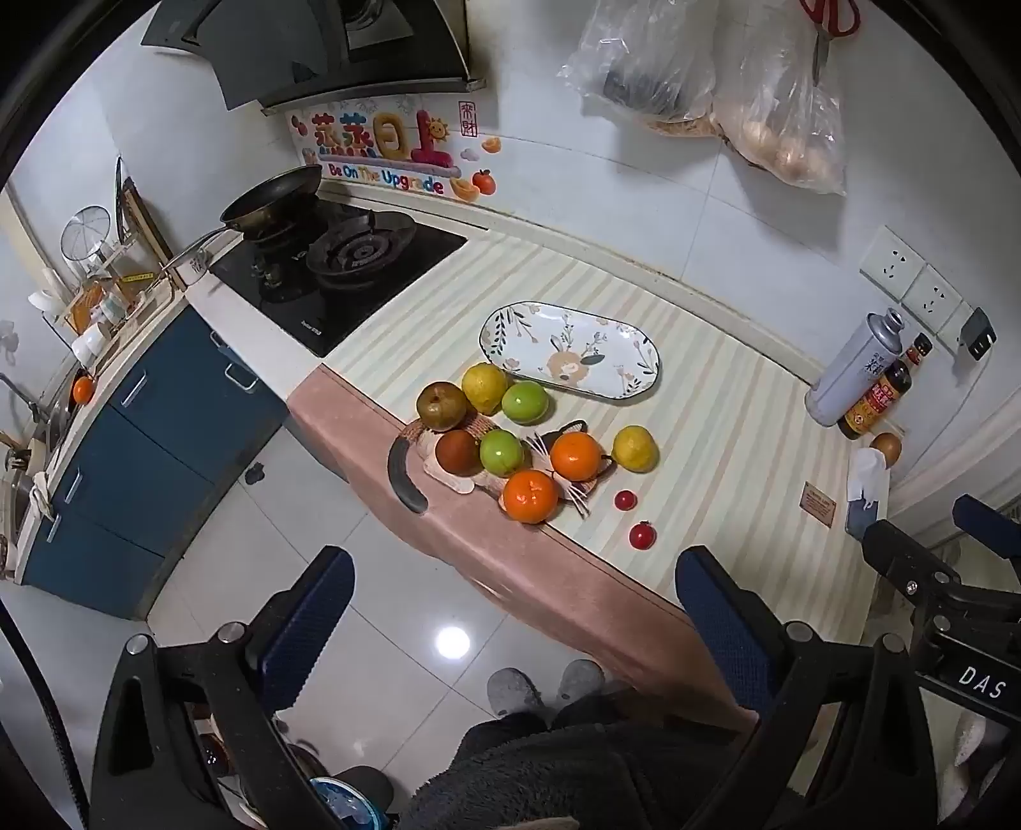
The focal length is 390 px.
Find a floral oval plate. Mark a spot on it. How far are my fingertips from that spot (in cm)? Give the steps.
Where the fingertips would meet: pixel (512, 535), depth ≈ 13.1 cm
Floral oval plate: pixel (586, 352), depth ≈ 59.2 cm
Forward = object depth - fingertip depth = 59.2 - 13.1 = 46.1 cm
Right of the fingertips ≈ 11.4 cm
Down from the fingertips ≈ -16.0 cm
Total distance = √(forward² + right² + down²) = √(46.1² + 11.4² + (-16.0)²) = 50.1 cm
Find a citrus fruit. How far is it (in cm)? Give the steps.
Location: (529, 494)
Opposite edges: (502, 496), (558, 496)
Apparent size = 558 - 502 = 56 px
Actual size ≈ 6.5 cm
Distance from the camera = focal length · actual size / apparent size = 390 · 6.5 / 56 = 45.3 cm
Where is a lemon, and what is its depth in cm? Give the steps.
Location: (636, 451)
Opposite edges: (621, 465), (650, 434)
Apparent size = √((650 - 621)² + (465 - 434)²) = 42 px
Actual size ≈ 5.4 cm
Distance from the camera = focal length · actual size / apparent size = 390 · 5.4 / 42 = 50.1 cm
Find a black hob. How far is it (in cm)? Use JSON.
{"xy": [267, 269], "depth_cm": 70.8}
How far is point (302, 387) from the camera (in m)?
0.586
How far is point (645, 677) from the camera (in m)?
0.411
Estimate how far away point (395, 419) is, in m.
0.549
